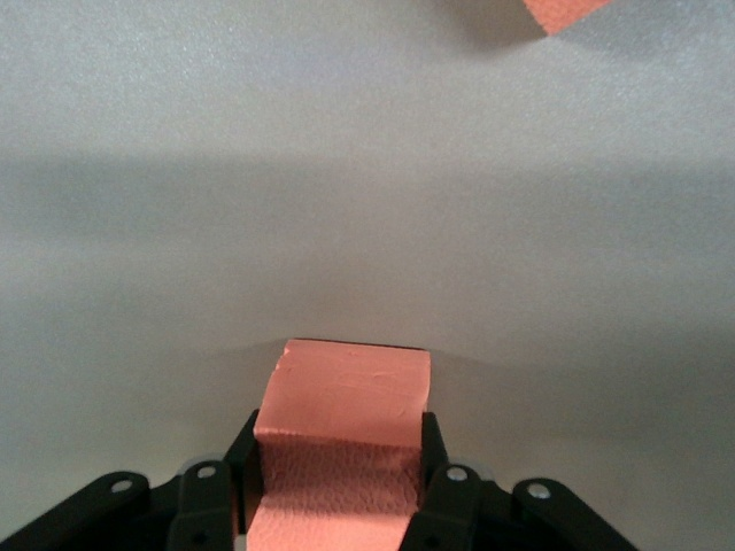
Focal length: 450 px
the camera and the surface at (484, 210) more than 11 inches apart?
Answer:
No.
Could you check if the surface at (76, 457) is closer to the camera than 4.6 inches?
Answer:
No.
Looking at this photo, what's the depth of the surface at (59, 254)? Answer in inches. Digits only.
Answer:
7.3
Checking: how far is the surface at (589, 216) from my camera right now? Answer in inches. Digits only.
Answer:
6.5
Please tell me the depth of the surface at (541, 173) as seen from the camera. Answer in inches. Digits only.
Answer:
6.3
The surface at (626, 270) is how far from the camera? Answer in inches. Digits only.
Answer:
6.7
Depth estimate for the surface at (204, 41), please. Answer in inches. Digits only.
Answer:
6.1
